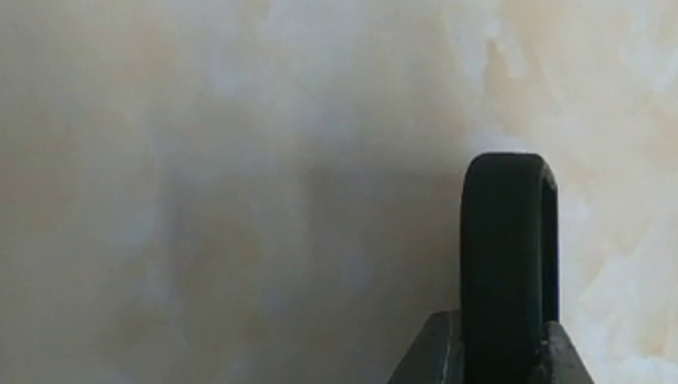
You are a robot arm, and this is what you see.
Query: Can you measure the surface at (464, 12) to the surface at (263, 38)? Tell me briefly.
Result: 5.0 centimetres or so.
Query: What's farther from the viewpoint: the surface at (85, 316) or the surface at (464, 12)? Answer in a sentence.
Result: The farther one is the surface at (464, 12).
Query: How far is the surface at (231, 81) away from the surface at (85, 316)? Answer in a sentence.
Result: My estimate is 5.3 centimetres.
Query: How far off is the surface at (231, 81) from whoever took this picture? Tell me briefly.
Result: Roughly 17.8 centimetres.
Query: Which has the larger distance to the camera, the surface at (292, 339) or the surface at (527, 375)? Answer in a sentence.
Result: My answer is the surface at (292, 339).
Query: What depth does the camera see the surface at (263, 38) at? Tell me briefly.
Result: Depth: 18.1 centimetres.
